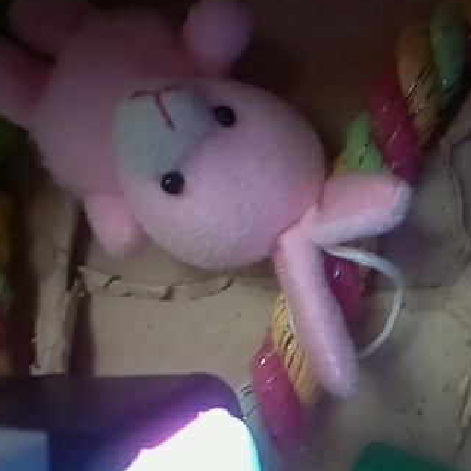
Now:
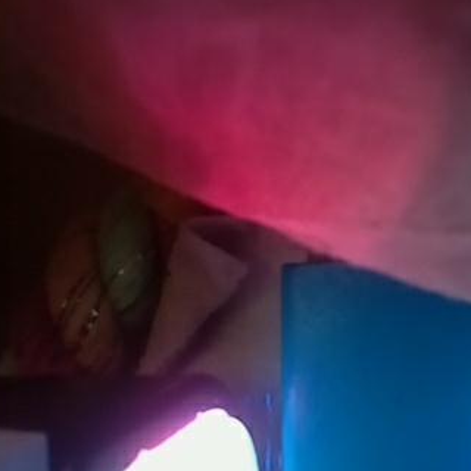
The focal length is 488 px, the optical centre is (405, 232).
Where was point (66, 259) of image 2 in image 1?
[411, 57]
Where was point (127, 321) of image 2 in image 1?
[446, 103]
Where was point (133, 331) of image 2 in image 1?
[448, 110]
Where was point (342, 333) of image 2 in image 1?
out of view
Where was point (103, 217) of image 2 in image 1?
[433, 31]
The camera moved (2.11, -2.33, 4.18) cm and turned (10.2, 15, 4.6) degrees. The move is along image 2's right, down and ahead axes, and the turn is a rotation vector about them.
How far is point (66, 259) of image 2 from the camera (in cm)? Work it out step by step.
In image 1: (411, 57)
Lens distortion: too large to triangulate
Depth by eye ≈ 7.2 cm
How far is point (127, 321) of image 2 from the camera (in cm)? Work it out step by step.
In image 1: (446, 103)
Lens distortion: too large to triangulate
Depth by eye ≈ 7.5 cm
